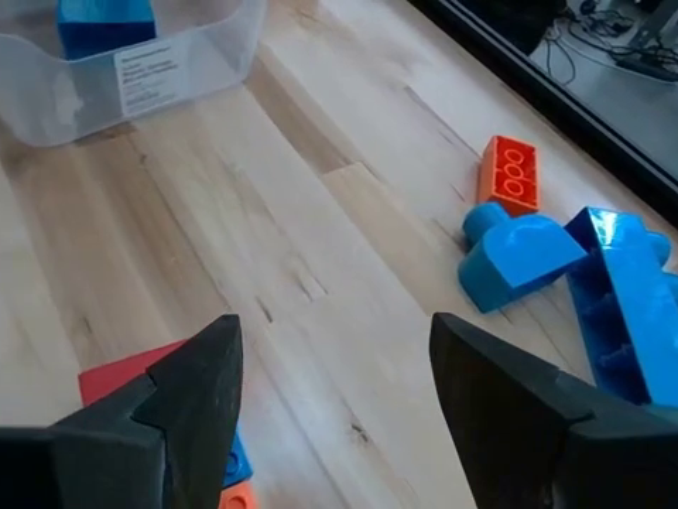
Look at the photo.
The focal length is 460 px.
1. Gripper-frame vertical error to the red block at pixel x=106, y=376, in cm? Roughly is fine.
Shift 6 centimetres down.
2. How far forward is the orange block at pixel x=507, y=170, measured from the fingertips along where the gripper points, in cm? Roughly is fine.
The orange block at pixel x=507, y=170: 22 centimetres.
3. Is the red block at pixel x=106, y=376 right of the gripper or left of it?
Left, that's it.
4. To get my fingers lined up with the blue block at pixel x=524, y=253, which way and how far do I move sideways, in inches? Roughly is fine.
5 inches right, approximately.
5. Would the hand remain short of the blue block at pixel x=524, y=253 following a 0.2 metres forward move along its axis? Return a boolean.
false
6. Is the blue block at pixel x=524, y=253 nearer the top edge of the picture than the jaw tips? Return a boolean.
True.
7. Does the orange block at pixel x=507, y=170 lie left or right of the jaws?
Right for the orange block at pixel x=507, y=170.
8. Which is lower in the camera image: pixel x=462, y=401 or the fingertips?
In the camera image, pixel x=462, y=401 appears lower than the fingertips.
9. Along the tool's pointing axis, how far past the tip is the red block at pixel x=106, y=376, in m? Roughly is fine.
Estimated 0.06 metres.
